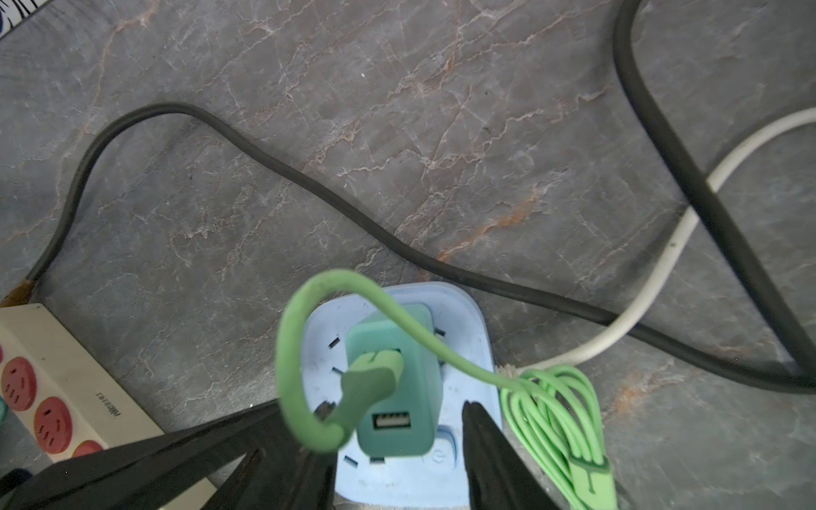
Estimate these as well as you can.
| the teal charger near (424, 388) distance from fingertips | 1.5 centimetres |
